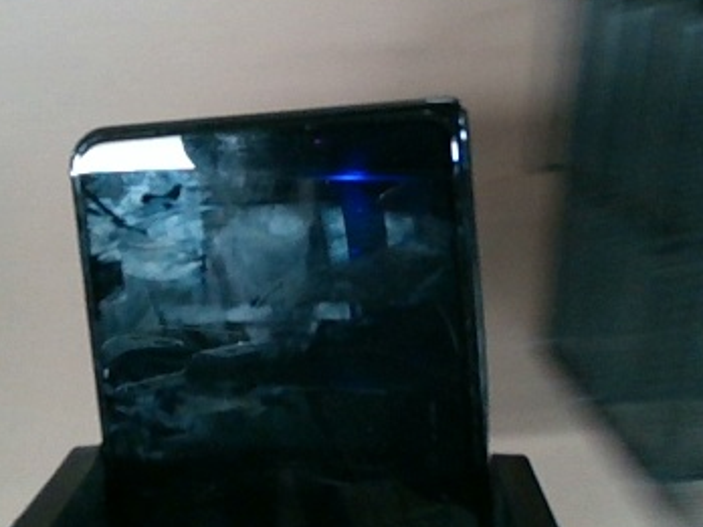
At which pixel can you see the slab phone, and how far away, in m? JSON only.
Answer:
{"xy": [283, 378], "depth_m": 0.150}

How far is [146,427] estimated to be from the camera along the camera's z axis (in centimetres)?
15.3

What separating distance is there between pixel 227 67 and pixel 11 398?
0.664 ft

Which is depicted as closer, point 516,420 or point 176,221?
point 176,221

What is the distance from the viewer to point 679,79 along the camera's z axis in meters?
0.27

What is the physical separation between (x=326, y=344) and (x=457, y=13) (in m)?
0.26

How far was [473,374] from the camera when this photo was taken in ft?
0.48

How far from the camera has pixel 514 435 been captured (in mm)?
451

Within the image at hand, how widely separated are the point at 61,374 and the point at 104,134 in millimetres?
290

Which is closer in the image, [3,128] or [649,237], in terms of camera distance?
[649,237]

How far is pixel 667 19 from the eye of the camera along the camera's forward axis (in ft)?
0.90

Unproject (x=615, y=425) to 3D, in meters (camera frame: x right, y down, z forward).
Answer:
(0.115, 0.070, 0.347)

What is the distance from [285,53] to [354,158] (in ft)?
0.78

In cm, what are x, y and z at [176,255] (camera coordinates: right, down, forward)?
(-3.3, -0.2, 14.8)

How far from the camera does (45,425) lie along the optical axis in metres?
0.41

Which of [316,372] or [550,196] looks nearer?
[316,372]

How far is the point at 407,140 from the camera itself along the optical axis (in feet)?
0.46

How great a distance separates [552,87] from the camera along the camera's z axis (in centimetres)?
38.6
